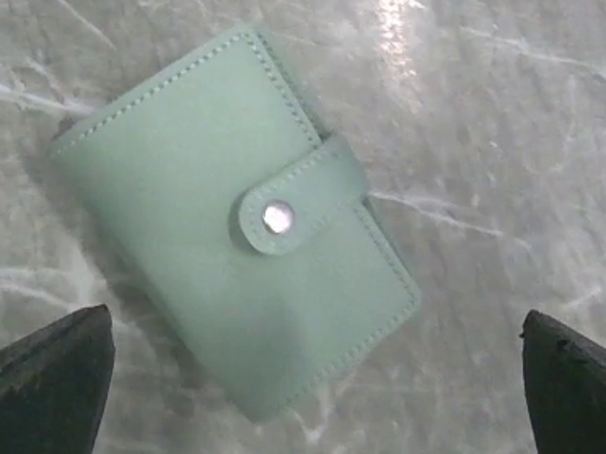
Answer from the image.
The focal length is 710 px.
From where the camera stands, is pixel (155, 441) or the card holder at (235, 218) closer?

The card holder at (235, 218)

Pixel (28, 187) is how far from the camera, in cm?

Approx. 22.2 cm

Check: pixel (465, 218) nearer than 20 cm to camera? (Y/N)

N

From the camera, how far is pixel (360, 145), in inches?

Approx. 9.7 in

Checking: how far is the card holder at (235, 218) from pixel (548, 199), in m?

Approx. 0.133 m

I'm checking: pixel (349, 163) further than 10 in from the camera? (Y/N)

N

